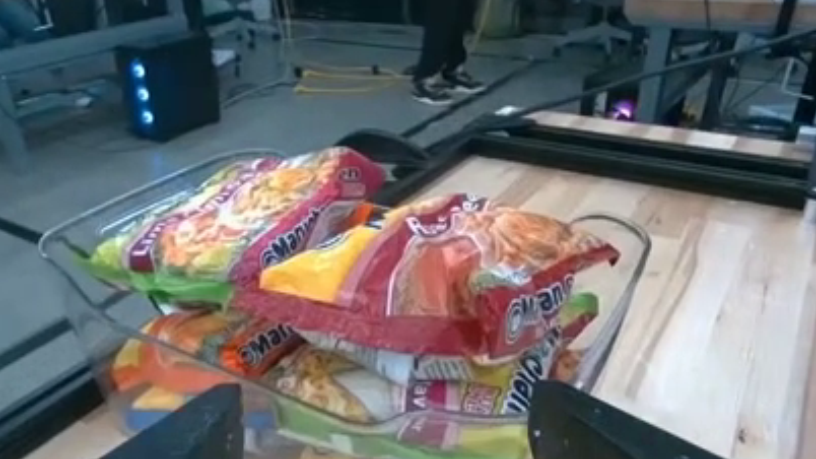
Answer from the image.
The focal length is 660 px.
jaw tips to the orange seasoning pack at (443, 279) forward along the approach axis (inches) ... 4.8
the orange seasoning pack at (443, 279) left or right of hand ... right
